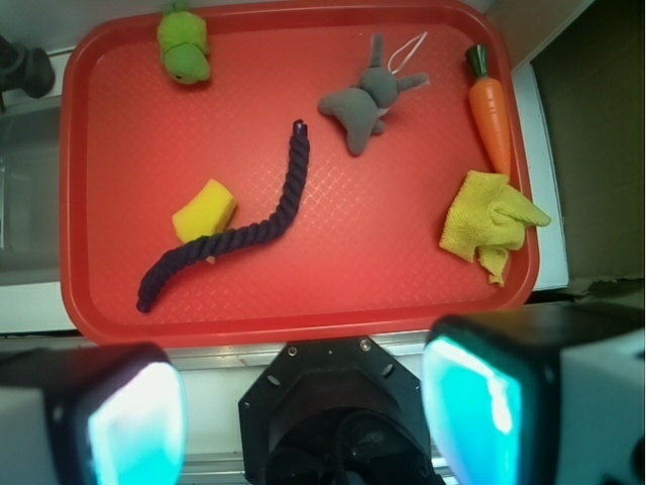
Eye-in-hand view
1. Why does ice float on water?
Ice is less dense than liquid water.
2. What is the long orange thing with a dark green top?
A toy carrot
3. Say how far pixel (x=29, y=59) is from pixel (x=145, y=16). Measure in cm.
12.5 cm.
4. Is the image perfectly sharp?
No, it looks slightly soft and hazy.
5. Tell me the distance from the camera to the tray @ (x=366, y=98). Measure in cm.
26.7 cm.
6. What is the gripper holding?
The gripper isn't holding anything.
